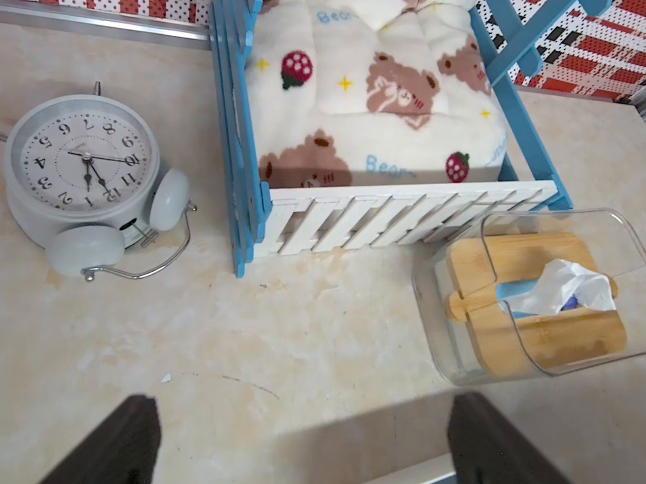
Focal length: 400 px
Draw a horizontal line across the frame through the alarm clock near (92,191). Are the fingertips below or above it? Below.
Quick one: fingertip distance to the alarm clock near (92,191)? 25.3 cm.
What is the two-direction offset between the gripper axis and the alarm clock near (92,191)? Left by 15.2 cm and down by 4.1 cm.
